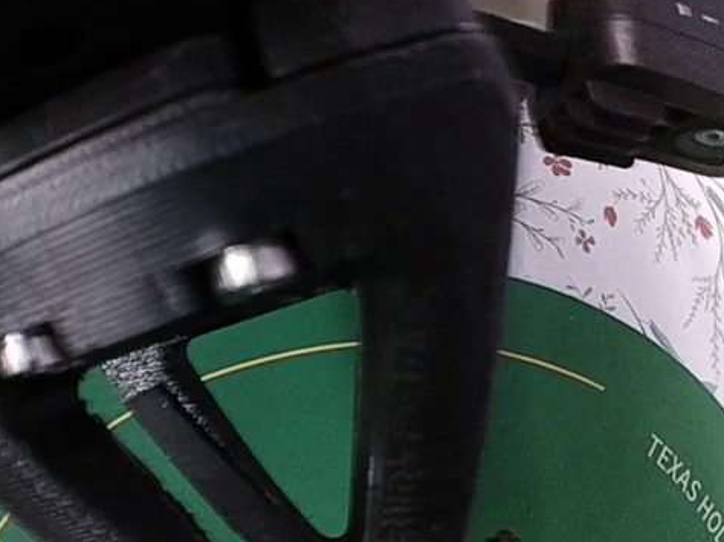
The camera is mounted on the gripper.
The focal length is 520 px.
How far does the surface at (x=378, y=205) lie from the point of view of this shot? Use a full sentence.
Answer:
From where the picture was taken, the surface at (x=378, y=205) is about 37 millimeters away.
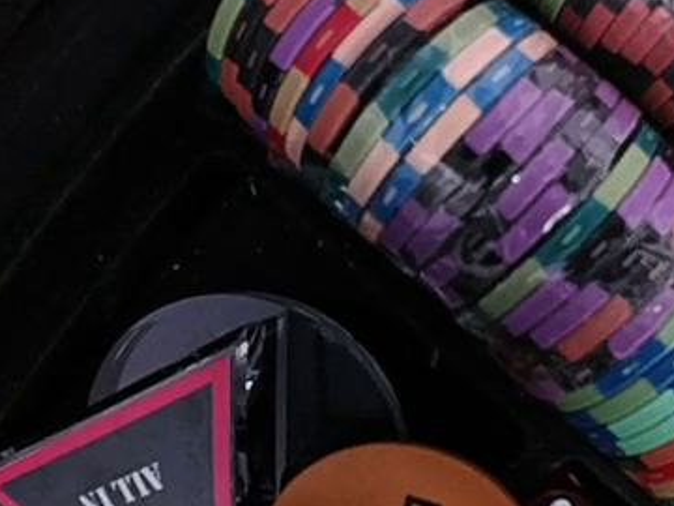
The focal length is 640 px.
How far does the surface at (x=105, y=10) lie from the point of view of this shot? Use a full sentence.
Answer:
From where the picture was taken, the surface at (x=105, y=10) is about 86 millimeters away.
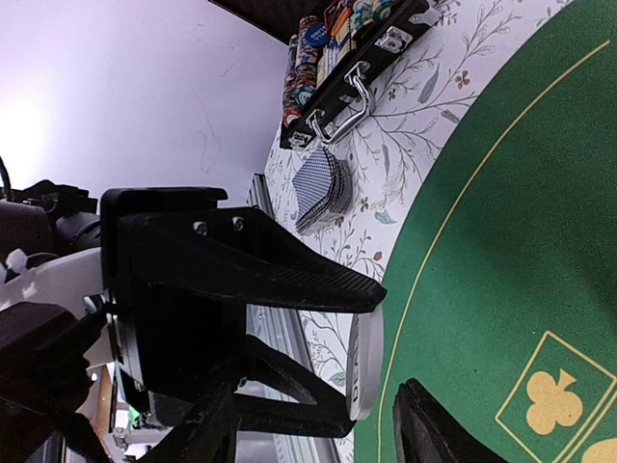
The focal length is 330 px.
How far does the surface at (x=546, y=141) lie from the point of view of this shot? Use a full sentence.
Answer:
From where the picture was taken, the surface at (x=546, y=141) is about 131 millimeters away.
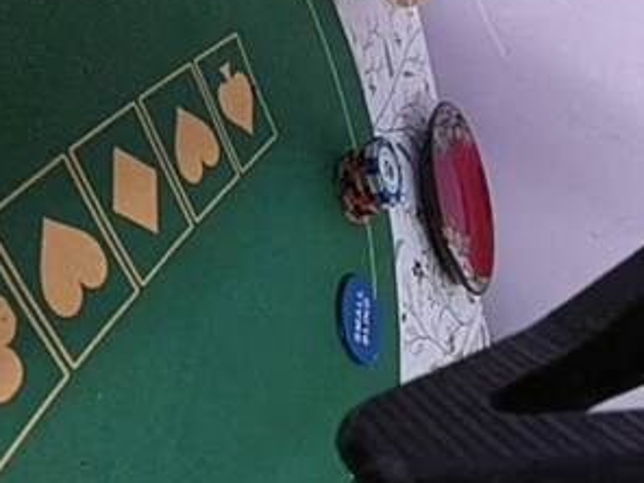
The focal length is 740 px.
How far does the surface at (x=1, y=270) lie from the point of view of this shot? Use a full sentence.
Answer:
From where the picture was taken, the surface at (x=1, y=270) is about 202 millimeters away.
